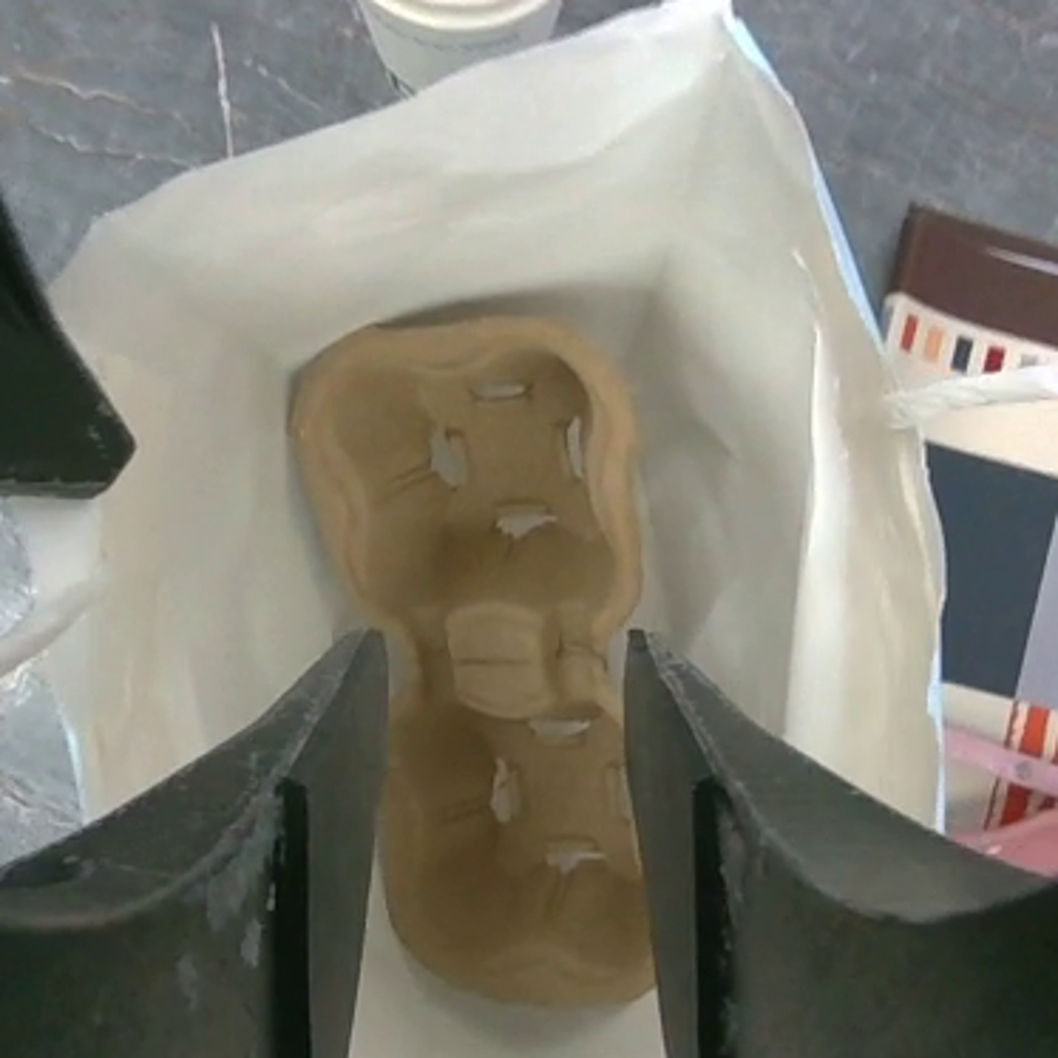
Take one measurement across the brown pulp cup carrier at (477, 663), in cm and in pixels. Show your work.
Actual size ~ 20.8 cm
Edges: (455, 320), (499, 1000)
Size in the image = sqrt((499 - 455)**2 + (1000 - 320)**2) = 681 px
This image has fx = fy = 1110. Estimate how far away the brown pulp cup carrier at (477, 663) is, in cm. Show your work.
Depth = focal length * actual size / size in the image = 1110 * 20.8 / 681 = 33.9 cm
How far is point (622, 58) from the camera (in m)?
0.191
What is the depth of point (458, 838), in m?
0.369
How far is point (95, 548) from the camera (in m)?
0.188
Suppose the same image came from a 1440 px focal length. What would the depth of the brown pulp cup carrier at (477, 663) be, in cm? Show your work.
Depth = focal length * actual size / size in the image = 1440 * 20.8 / 681 = 44.0 cm
